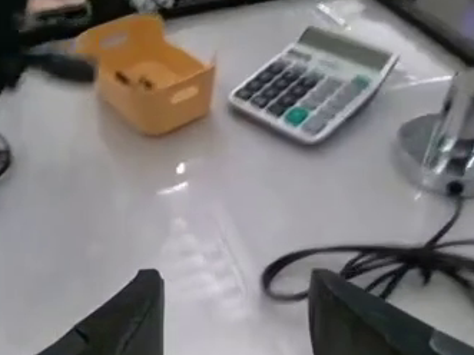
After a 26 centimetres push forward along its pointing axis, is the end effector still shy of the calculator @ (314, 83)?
Yes
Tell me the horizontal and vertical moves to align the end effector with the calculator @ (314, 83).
10.5 centimetres right, 1.5 centimetres up
